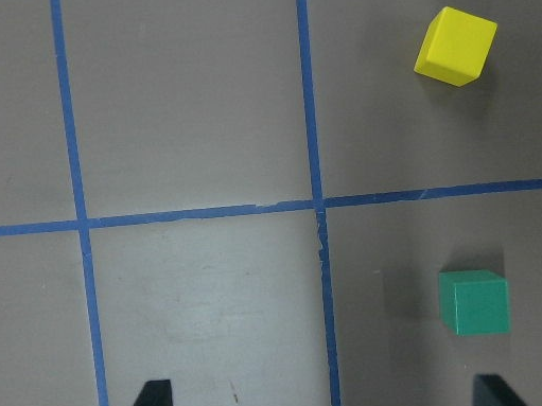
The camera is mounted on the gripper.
is the surface at x=143, y=405 closer than 7 inches to the camera
True or false?
=> True
Please identify which of the surface at x=484, y=327 and the surface at x=156, y=395 is nearest the camera.
=> The surface at x=156, y=395
I'd like the distance from the camera to the surface at x=66, y=184. (in inches) Round it.
=> ~20 inches
From this vantage point, how far off is the surface at x=1, y=51 (inches)? Round it.
=> ~19 inches
